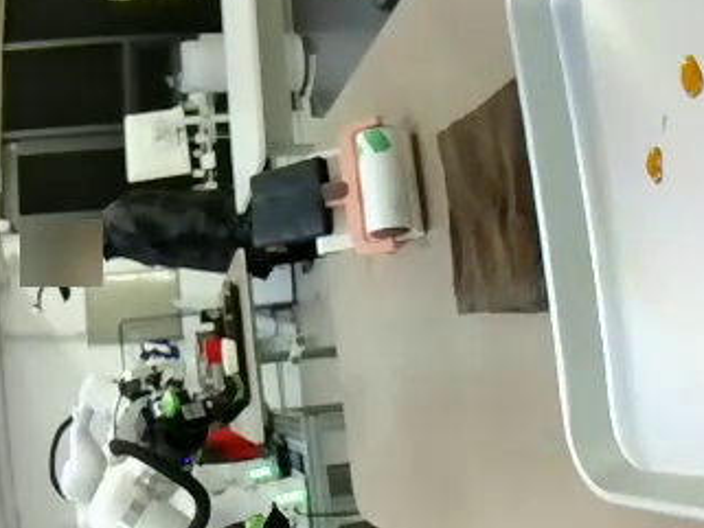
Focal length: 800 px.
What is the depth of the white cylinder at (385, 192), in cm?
77.1
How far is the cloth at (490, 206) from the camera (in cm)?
61.0
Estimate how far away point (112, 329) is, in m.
5.964
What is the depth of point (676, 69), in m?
0.375
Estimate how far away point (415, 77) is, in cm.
76.6
